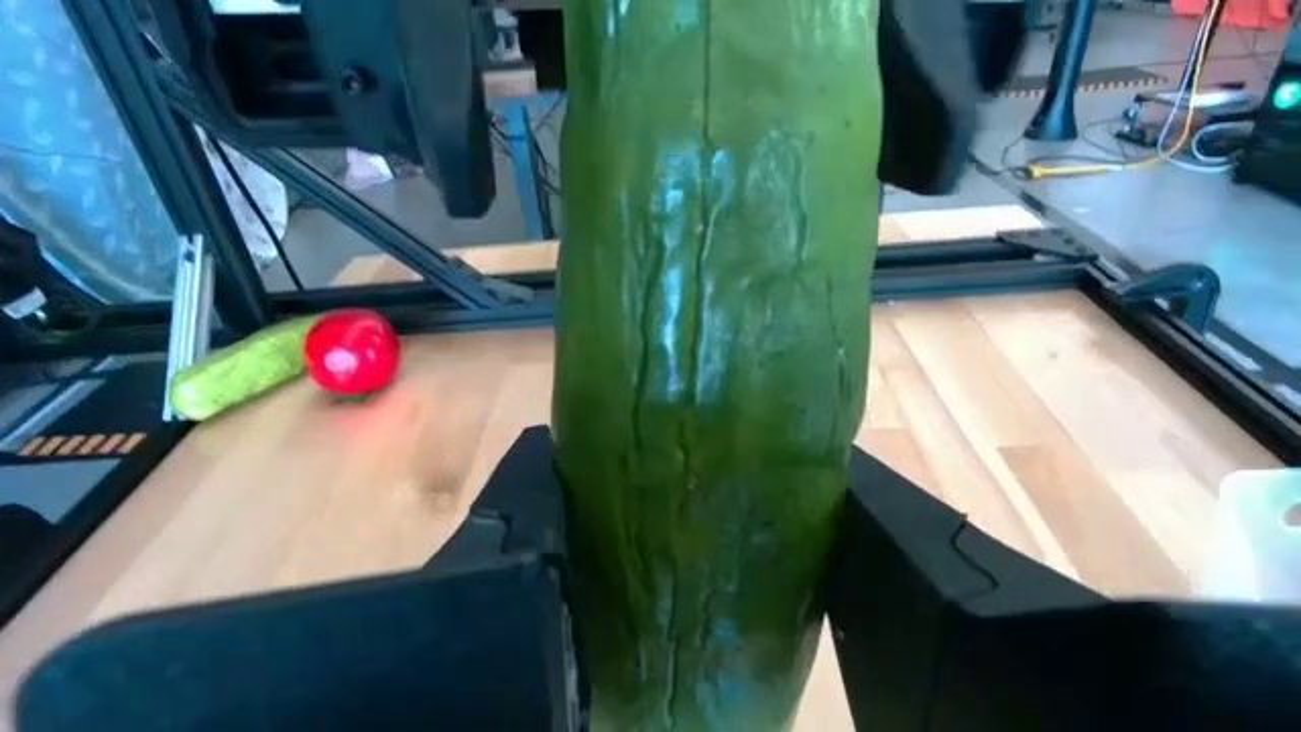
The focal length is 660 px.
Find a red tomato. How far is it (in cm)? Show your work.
Pixel: (354, 346)
Edges: (352, 310), (352, 393)
Span in pixels = 393 - 310 = 83 px
Real span ≈ 6.4 cm
Depth = focal length × real span / span in pixels = 660 × 6.4 / 83 = 50.9 cm
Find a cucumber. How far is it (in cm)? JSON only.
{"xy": [720, 141], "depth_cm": 6.9}
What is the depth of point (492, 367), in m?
0.524
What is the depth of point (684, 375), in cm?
7.4
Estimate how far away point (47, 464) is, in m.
0.473
